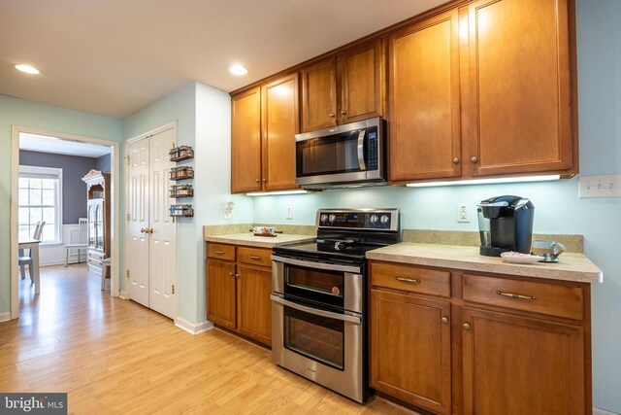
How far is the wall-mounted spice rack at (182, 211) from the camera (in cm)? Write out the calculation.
Edge pixels: (169, 210), (193, 210)
Real size ≈ 23.7 cm
Size in pixels = 193 − 169 = 24 px
Focal length ≈ 290 px
Depth = focal length × real size / size in pixels = 290 × 23.7 / 24 = 286.4 cm
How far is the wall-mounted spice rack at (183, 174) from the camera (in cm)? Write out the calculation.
Edge pixels: (170, 174), (193, 171)
Real size ≈ 23.2 cm
Size in pixels = √((193 − 170)² + (174 − 171)²) = 23 px
Depth = focal length × real size / size in pixels = 290 × 23.2 / 23 = 292.5 cm
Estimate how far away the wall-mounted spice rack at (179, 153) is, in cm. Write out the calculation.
Edge pixels: (169, 156), (193, 150)
Real size ≈ 24.5 cm
Size in pixels = √((193 − 169)² + (156 − 150)²) = 25 px
Depth = focal length × real size / size in pixels = 290 × 24.5 / 25 = 284.2 cm
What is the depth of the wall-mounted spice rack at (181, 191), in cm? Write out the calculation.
Edge pixels: (170, 192), (193, 189)
Real size ≈ 22.7 cm
Size in pixels = √((193 − 170)² + (192 − 189)²) = 23 px
Depth = focal length × real size / size in pixels = 290 × 22.7 / 23 = 286.2 cm
